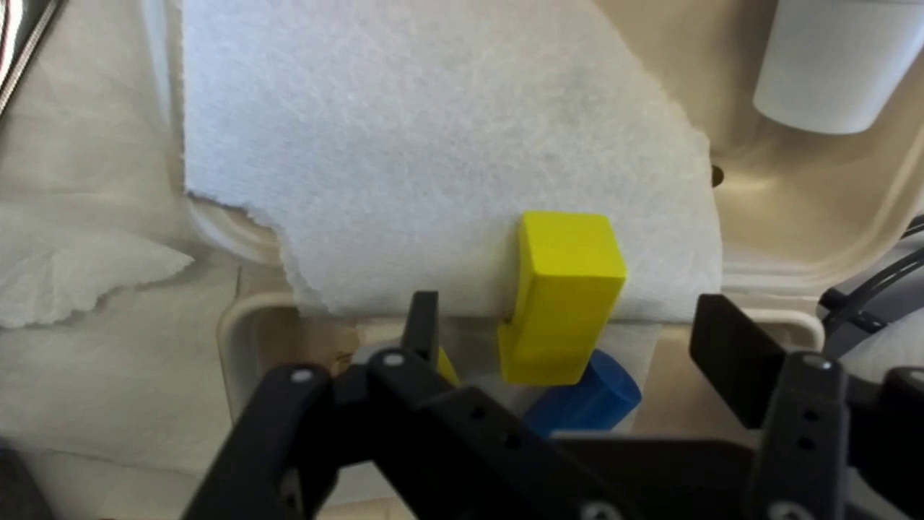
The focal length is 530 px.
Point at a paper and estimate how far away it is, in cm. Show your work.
Position in the image: (433, 144)
Edges: (184, 161), (709, 161)
Size in the image = 709 - 184 = 525 px
True size ≈ 17.6 cm
Distance = focal length · true size / size in the image = 530 · 17.6 / 525 = 17.8 cm
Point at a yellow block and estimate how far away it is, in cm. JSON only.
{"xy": [566, 303], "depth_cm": 16.5}
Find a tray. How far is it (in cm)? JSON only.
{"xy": [801, 231], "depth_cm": 19.9}
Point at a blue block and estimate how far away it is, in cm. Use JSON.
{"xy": [584, 405], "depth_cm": 21.5}
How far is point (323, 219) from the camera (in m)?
0.167
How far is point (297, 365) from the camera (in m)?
0.112
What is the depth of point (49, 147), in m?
0.183
